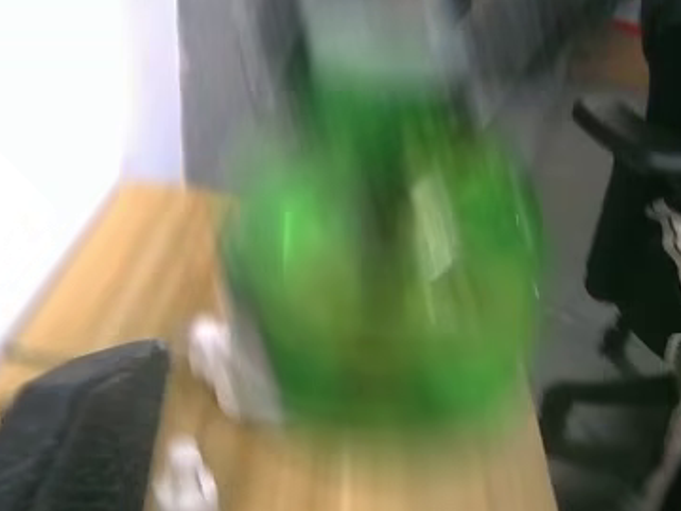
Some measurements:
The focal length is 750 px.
Which one is more in the foreground, pixel (x=212, y=432) or pixel (x=36, y=282)? Tell me briefly.
That would be pixel (x=212, y=432).
Camera-to-pixel (x=80, y=441) range? Tell me briefly.
It's 7.2 centimeters away.
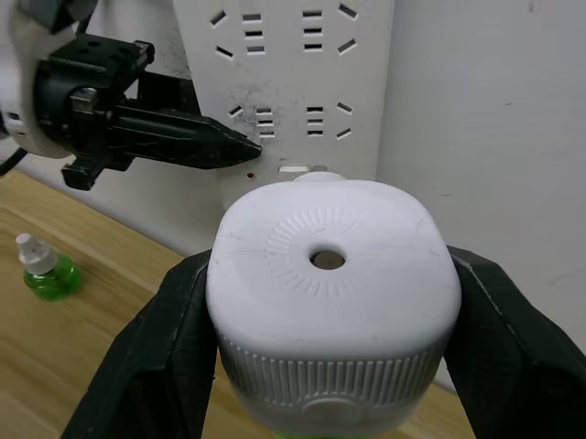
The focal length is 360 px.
Which one is more in the foreground, the white mosquito repellent heater near (x=333, y=274) or pixel (x=573, y=103)? Tell me briefly.
That would be the white mosquito repellent heater near (x=333, y=274).
Camera-to-pixel (x=268, y=377) range? Tell me briefly.
It's 6.9 centimeters away.
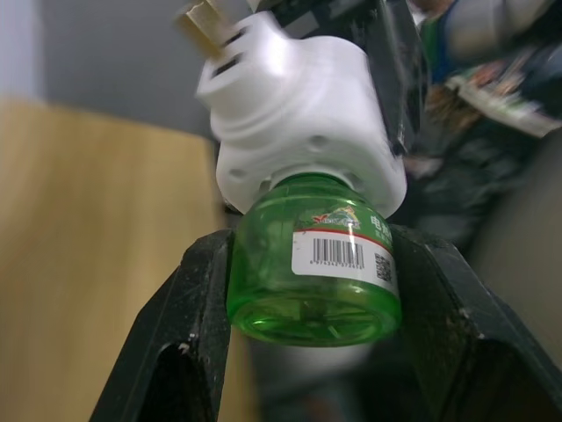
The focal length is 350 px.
Which one is more in the foreground, pixel (x=494, y=32) or the green liquid bottle near (x=320, y=273)? Tell me briefly.
That would be the green liquid bottle near (x=320, y=273).
Camera-to-pixel (x=384, y=221) range? Tell me briefly.
It's 8.3 centimeters away.
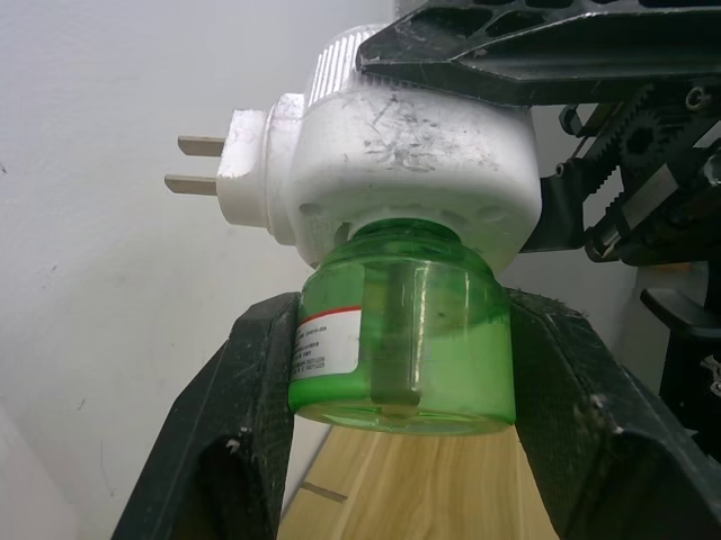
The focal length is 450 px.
Camera-to-mosquito repellent heater near (x=395, y=151) range? Tell me briefly.
It's 7.3 centimeters away.
